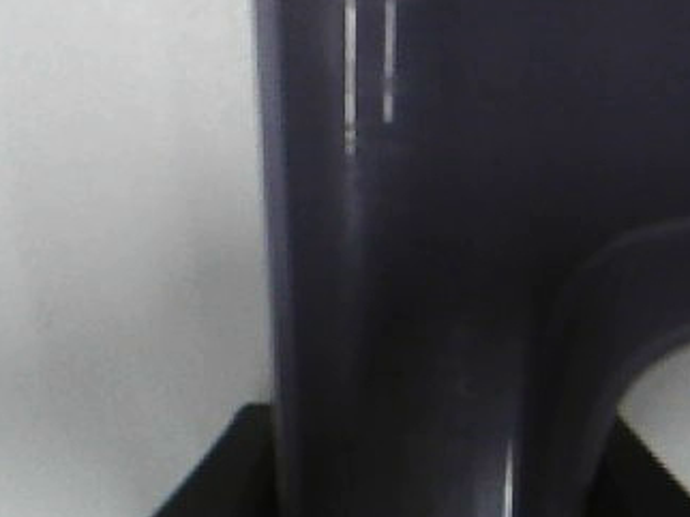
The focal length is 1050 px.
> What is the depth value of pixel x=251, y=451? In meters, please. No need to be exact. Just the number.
0.10
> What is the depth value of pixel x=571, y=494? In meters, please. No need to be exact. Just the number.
0.11
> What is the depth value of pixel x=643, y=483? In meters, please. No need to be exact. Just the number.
0.10
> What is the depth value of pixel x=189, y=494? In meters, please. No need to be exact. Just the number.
0.10
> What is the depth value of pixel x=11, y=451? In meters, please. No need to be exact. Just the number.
0.15
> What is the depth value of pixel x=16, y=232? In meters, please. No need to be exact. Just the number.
0.14
